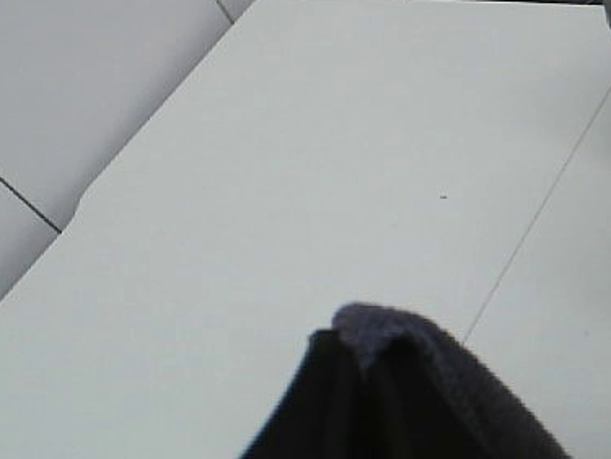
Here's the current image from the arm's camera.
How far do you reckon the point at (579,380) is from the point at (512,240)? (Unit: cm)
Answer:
14.4cm
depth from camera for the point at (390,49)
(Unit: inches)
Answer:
36.8in
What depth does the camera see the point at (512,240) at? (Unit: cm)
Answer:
68.1cm
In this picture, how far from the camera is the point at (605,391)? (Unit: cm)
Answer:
56.4cm
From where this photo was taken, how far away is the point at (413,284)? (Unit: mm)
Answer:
705mm
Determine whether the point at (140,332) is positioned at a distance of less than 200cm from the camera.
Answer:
yes
